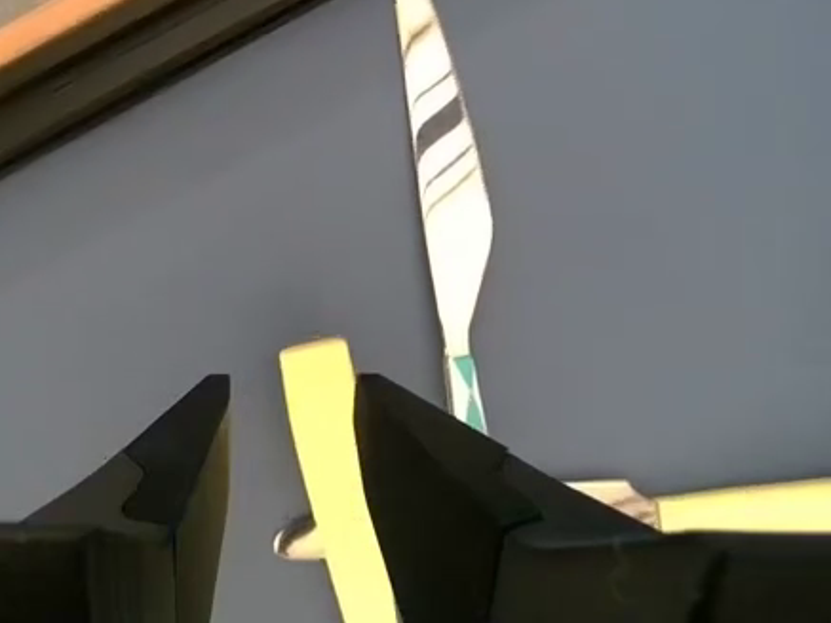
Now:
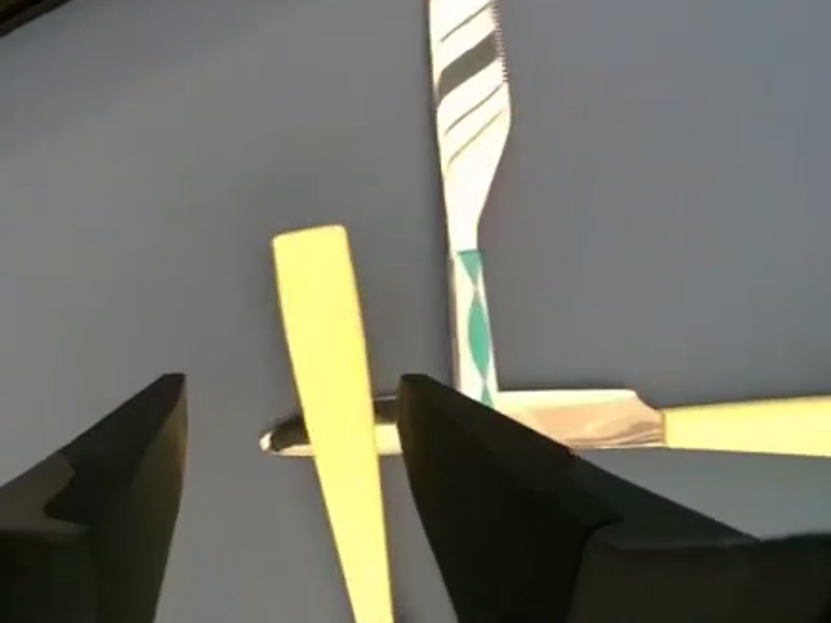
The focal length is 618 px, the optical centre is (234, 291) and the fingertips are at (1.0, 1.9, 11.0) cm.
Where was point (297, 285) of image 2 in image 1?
[301, 389]
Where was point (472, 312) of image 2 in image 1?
[469, 414]
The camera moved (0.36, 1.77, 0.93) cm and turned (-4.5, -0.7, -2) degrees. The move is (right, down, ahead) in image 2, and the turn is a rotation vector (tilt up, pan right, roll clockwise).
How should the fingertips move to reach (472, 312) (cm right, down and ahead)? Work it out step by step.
Same point in image 1: (469, 414)
Lens distortion: small
Corrected for the turn = (469, 414) rotated by (4.5, 0.7, 2) degrees = (471, 373)
Parallax in y = 373 - 312 = 61 px
Pixels from centre = 373 - 291 = 82 px
Depth = (focal length * move down - pixels from centre * move ahead) / parallax = (618 * 1.77 - 82 * 0.93) / 61 = (1093.86 - 76.26) / 61 = 1017.6 / 61 = 16.7 cm
Right of the camera = (x - centre x) * depth / focal length = (472 - 234) * 16.7 / 618 = 6.4 cm
Down from the camera = (y - centre y) * depth / focal length = (312 - 291) * 16.7 / 618 = 0.6 cm
From the fingertips = (right, down, depth) - fingertips = (6.4, 0.6, 16.7) - (1.0, 1.9, 11.0) = (5.4, -1.3, 5.7) cm
Between the fingers? no
